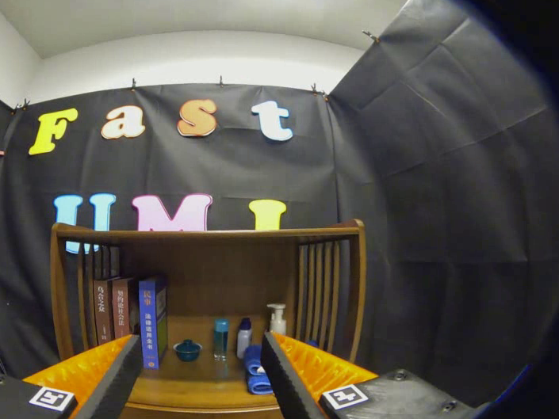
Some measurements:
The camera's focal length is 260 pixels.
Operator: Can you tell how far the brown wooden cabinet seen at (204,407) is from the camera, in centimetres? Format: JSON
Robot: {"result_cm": 33.2}
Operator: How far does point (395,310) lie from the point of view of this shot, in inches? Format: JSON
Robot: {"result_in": 35.2}
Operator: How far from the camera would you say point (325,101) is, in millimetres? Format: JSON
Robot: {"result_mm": 1475}
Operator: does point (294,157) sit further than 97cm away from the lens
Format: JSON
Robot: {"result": true}
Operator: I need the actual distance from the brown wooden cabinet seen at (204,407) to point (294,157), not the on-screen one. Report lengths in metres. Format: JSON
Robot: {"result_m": 1.195}
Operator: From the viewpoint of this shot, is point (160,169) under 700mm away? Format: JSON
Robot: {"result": false}
